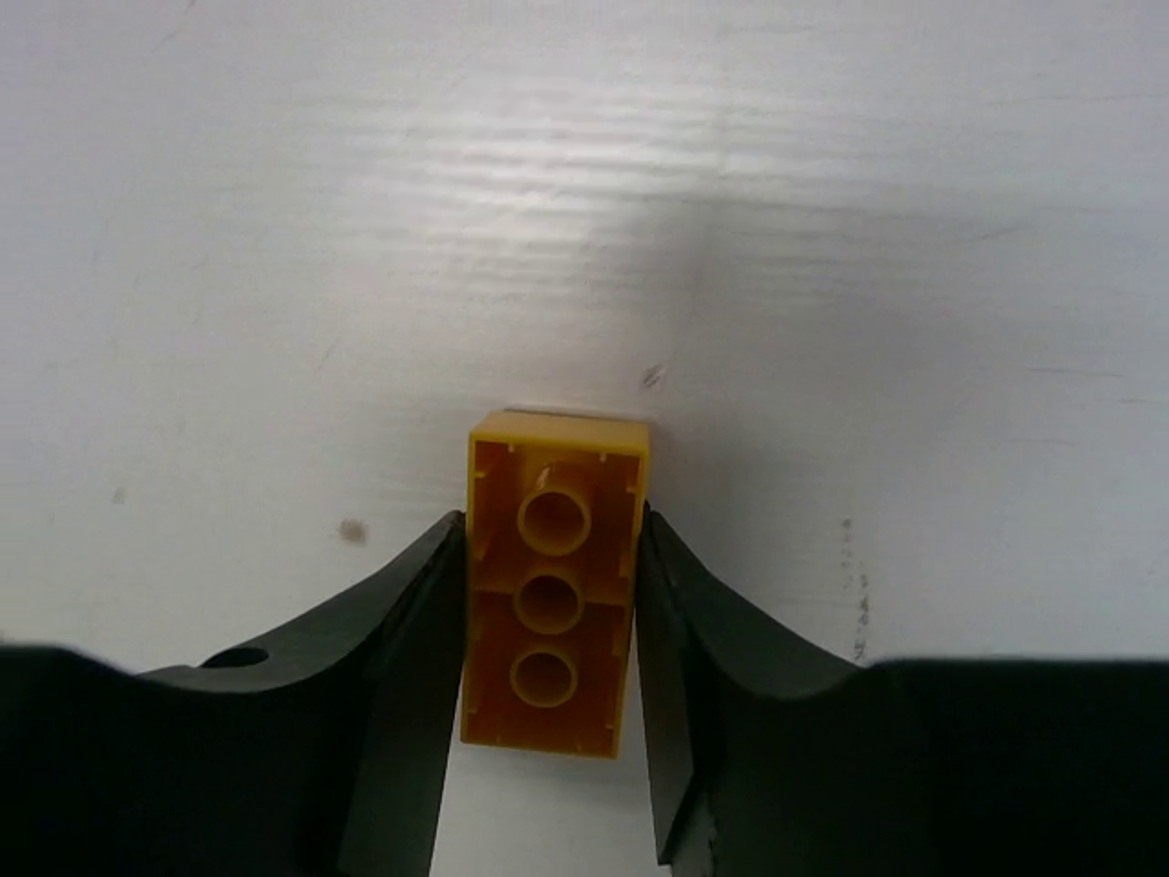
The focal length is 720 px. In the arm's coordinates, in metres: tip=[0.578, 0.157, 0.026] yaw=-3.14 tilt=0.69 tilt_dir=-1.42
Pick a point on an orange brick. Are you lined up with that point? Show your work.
Orange brick: pixel (548, 594)
Spot straight below the gripper: (554, 529)
Offset right in the picture ≈ 0.001 m
Offset up in the picture ≈ -0.007 m
Picture right, in the arm's axes = (cos(yaw), sin(yaw)) = (cos(-3.14), sin(-3.14)) = (-1.000, -0.002)
Picture up, in the arm's axes = (-sin(yaw), cos(yaw)) = (0.002, -1.000)
Move = offset right · picture right + offset up · picture up = 0.001 · (-1.000, -0.002) + (-0.007) · (0.002, -1.000) = (-0.001, 0.007) m
New position = tip + move = (0.578, 0.157) + (-0.001, 0.007) = (0.577, 0.164) m
Distance to move = √((-0.001)² + 0.007²) = 0.007 m
Lined up (within 0.02 m)? 0.007 < 0.02, so yes
